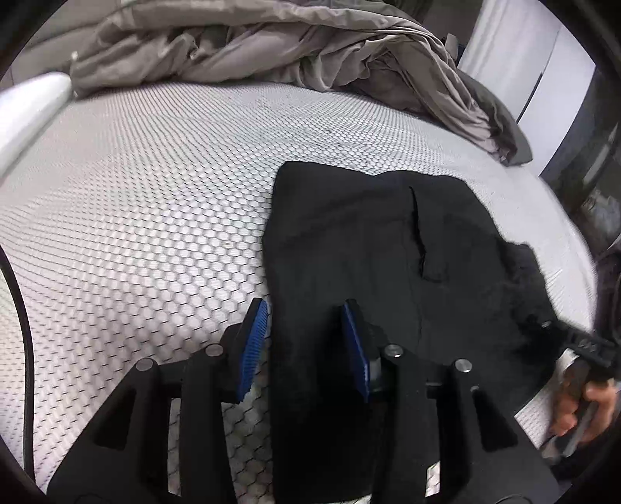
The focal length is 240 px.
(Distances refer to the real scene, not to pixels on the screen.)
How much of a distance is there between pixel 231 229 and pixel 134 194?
121mm

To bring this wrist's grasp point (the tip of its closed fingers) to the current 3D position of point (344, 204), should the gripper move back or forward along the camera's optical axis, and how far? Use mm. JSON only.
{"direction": "forward", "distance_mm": 52}

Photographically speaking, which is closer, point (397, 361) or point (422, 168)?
point (397, 361)

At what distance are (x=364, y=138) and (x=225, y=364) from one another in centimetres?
43.3

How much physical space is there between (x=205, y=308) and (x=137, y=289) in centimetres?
5.9

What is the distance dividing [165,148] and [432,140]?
1.927 ft

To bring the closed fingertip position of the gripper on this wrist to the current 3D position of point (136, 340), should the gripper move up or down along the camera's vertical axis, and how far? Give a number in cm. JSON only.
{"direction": "down", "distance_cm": 3.1}

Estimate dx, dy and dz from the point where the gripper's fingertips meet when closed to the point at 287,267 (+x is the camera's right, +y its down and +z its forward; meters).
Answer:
(-0.010, -0.022, 0.018)

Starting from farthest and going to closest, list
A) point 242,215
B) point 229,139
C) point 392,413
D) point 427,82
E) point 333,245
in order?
point 427,82 → point 229,139 → point 242,215 → point 333,245 → point 392,413

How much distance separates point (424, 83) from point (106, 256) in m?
0.783

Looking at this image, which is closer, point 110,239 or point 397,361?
point 397,361

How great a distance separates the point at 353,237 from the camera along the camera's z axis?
0.165 m

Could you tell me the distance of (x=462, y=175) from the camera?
1.385ft

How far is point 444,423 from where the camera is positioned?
0.049m

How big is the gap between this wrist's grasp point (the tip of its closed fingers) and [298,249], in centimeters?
4.2

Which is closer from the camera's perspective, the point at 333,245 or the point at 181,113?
the point at 333,245

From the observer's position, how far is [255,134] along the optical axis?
32.6 centimetres

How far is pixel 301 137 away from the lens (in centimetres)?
34.9

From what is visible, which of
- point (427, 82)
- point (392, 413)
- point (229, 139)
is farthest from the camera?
point (427, 82)

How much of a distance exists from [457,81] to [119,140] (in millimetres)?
833

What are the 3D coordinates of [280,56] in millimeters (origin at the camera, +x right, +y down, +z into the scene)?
(-50, -419, 398)

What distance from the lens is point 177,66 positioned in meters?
0.350

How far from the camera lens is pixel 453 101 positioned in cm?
52.1

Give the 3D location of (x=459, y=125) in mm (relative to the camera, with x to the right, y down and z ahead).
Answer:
(523, -406, 596)

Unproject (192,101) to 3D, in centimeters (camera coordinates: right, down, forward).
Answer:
(-20.9, -27.3, 35.1)

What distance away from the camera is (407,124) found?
1.720 feet

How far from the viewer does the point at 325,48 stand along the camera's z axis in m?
0.415
